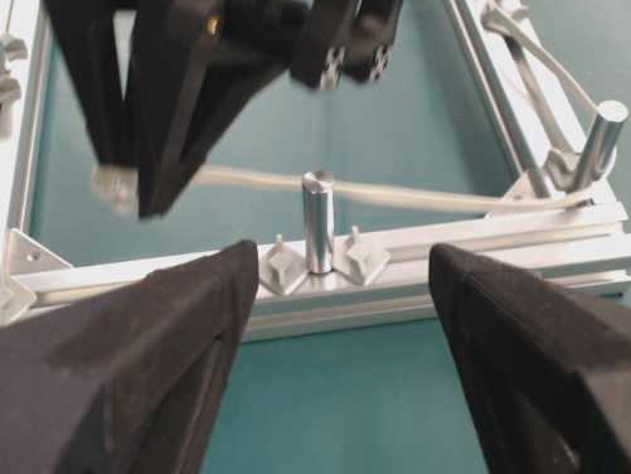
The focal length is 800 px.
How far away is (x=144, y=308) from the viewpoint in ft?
0.331

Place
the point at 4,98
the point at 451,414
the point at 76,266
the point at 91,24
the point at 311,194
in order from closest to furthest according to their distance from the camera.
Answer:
1. the point at 91,24
2. the point at 311,194
3. the point at 451,414
4. the point at 76,266
5. the point at 4,98

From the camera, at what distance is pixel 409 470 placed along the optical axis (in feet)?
1.036

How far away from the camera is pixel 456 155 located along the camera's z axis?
426 mm

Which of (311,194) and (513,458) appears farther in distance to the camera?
(311,194)

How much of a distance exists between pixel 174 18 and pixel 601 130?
19.8 cm

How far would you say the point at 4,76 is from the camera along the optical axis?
420mm

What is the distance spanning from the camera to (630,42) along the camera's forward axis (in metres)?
0.485

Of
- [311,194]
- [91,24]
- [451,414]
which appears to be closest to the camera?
[91,24]

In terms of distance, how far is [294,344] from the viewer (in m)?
0.353

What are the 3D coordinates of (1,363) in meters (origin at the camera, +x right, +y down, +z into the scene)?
(-0.031, 0.013, 0.080)

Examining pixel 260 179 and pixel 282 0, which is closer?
pixel 282 0

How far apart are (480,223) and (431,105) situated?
114mm

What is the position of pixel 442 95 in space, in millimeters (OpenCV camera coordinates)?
(73, -81, 456)

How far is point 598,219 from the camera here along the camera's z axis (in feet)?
1.185

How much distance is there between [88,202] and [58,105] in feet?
0.262

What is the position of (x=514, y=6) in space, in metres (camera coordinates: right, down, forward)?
(0.114, -0.131, 0.455)

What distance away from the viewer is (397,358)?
1.140ft

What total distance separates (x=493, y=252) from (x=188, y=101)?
180 millimetres

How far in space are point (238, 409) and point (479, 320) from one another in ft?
0.752

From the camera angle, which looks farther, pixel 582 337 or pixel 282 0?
pixel 282 0

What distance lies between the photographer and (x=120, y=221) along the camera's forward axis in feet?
1.310

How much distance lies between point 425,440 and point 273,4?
186mm
